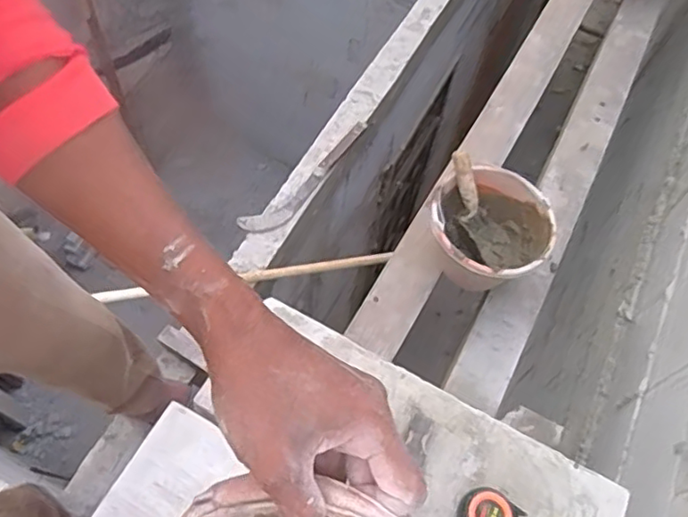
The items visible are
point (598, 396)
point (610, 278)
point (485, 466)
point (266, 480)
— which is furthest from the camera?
point (610, 278)

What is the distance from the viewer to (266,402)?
1.037ft

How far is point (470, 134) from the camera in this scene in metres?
1.658

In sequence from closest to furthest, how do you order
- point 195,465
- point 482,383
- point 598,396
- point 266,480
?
point 266,480 → point 195,465 → point 482,383 → point 598,396

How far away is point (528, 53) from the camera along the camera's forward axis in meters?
1.771

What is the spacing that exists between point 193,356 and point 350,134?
2.489ft

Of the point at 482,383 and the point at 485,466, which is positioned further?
the point at 482,383

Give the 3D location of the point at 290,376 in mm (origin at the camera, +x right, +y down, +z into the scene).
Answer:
(-28, 62, 321)

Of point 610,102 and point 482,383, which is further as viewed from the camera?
point 610,102

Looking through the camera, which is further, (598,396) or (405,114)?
(405,114)

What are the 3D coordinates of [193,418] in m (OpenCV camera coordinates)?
(-0.192, 0.205, 0.788)

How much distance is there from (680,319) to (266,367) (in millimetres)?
1112

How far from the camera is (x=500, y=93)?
164.3 cm

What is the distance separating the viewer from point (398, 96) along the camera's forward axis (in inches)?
82.34

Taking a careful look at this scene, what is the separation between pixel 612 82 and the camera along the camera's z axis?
5.640 feet

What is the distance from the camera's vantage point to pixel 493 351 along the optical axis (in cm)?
128.3

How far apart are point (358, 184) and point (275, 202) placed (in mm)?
524

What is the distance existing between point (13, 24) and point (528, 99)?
158.9 centimetres

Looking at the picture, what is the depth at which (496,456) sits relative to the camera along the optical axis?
87.2 cm

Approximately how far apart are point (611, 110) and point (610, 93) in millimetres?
70

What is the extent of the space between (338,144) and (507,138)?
1.479 ft

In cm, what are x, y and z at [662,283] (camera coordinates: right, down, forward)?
(75.2, 6.0, 145.1)

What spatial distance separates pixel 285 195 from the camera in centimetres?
161.3
